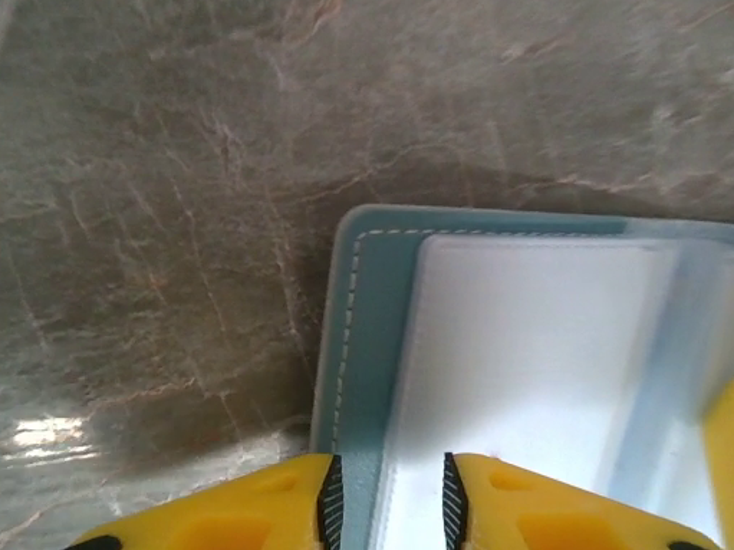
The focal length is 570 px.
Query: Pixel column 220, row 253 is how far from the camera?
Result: 8.9 centimeters
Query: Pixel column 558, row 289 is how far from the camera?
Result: 10.7 centimeters
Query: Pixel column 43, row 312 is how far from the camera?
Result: 8.4 centimeters
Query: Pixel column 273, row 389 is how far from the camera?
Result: 10.0 centimeters
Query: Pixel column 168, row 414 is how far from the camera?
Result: 9.5 centimeters
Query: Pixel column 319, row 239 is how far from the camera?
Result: 9.3 centimeters
